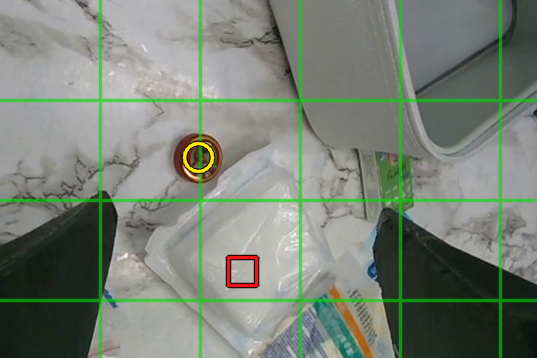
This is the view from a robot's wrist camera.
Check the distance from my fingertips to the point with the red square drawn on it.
Around 11.7 cm
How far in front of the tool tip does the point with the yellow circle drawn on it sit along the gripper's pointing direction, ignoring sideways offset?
Around 8.3 cm
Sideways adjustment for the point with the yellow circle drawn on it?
Left by 2.4 cm
